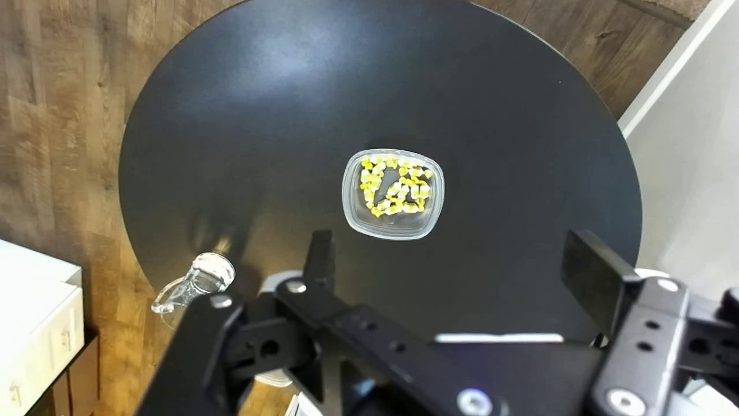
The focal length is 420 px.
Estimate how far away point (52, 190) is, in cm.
169.7
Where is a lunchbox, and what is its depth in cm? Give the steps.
Location: (392, 233)
Edge pixels: (341, 190), (444, 198)
Apparent span = sqrt((444 - 341)^2 + (198 - 190)^2) = 103 px
Real span: about 17.8 cm
Depth = focal length * real span / apparent span = 420 * 17.8 / 103 = 72.6 cm
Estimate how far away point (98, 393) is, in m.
2.27
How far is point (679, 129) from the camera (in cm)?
99.6
